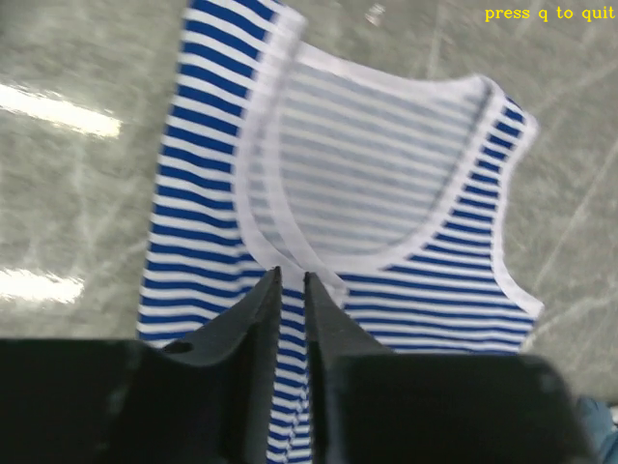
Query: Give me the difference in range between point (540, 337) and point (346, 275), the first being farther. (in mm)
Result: 89 mm
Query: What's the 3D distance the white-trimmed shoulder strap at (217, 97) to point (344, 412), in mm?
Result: 186 mm
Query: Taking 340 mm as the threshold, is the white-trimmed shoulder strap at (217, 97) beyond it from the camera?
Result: no
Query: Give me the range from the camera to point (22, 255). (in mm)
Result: 177 mm
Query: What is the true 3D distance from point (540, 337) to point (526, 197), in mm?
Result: 134 mm
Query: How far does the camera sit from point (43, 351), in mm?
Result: 34 mm
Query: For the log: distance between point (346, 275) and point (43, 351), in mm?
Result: 217 mm
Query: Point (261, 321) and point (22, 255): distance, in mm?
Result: 149 mm
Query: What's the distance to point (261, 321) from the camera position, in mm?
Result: 94 mm
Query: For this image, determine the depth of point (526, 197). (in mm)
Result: 289 mm
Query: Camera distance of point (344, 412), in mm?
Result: 36 mm
